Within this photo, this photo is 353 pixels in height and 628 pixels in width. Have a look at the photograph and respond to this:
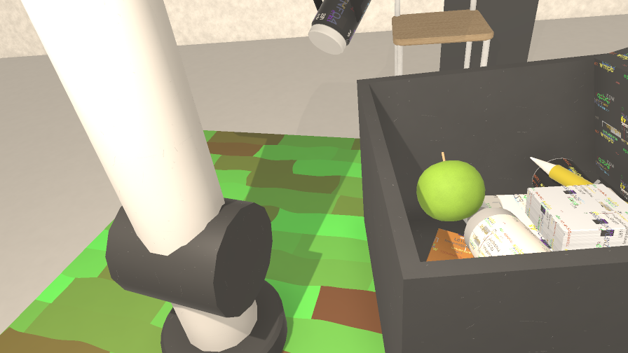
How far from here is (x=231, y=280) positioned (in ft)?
1.16

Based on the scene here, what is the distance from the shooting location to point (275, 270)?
1.814 ft

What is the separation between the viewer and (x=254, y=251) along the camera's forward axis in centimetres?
38.7

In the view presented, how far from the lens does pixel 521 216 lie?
480mm

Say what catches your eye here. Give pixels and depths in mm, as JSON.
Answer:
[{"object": "jar", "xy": [335, 25], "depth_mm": 665}, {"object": "box", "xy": [578, 216], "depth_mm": 348}]

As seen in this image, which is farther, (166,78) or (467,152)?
(467,152)

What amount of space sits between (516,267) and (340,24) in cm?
52.5

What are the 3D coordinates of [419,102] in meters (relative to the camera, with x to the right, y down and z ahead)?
(0.125, -0.088, 0.491)

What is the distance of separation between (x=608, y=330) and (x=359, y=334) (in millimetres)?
248

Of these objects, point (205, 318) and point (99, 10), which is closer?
point (99, 10)

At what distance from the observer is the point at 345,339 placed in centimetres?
45.9

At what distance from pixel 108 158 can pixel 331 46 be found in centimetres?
48.6

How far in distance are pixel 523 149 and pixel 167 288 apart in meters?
0.45

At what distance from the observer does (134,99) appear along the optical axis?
26.5cm

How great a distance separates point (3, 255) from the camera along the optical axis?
65.61 inches

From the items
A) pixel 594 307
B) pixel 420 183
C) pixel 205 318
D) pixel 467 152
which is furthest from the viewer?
pixel 467 152

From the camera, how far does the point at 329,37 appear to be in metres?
0.67

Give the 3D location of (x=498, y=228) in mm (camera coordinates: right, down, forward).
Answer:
(169, 48, 379)
